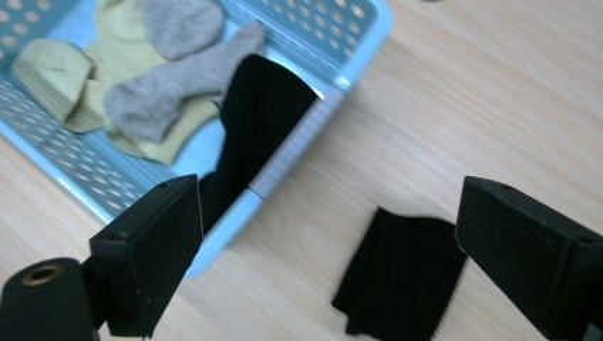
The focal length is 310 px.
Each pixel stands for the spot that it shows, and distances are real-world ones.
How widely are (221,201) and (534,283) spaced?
17.7 cm

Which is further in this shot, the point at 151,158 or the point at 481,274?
the point at 151,158

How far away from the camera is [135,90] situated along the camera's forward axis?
0.855ft

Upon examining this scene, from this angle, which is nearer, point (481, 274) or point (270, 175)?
point (270, 175)

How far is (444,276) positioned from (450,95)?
15.0cm

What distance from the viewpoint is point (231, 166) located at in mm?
211

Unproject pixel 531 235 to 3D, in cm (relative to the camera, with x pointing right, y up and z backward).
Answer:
(5.1, -1.5, -6.8)

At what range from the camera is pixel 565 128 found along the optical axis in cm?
25.5

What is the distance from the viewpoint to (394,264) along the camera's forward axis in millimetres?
240

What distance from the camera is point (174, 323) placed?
9.47 inches

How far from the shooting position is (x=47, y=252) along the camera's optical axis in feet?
0.85

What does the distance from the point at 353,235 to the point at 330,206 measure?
0.03 metres

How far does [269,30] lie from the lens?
282 mm

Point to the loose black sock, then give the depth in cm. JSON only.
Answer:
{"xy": [401, 277], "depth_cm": 23.8}

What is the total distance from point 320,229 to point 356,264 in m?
0.04

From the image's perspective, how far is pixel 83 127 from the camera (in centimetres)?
27.1

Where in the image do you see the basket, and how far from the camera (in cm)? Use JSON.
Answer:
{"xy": [299, 142], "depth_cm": 17.8}

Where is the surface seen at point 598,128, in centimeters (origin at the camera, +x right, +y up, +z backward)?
(24.5, 3.4, -25.4)

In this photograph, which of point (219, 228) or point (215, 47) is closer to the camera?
point (219, 228)
